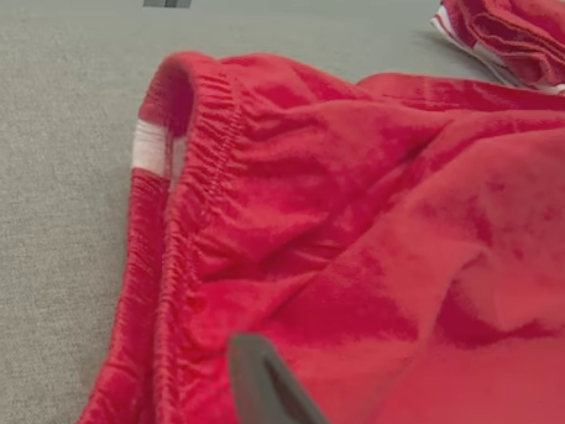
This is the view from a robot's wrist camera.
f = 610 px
Q1. camera to pixel (299,200) distance pls
[meters]
A1. 0.222 metres

Q2. which one closer to camera, pixel (373,359) or pixel (476,93)?
A2. Pixel (373,359)

Q3. is pixel (416,137) behind pixel (307,137) depth-wise
Answer yes or no.
A3. Yes

Q4. How far into the scene is pixel (357,119), counting from the camera? [meters]
A4. 0.233 metres

Q5. Compute the depth of pixel (406,89) in camera coordinates. [meters]
A5. 0.348 metres

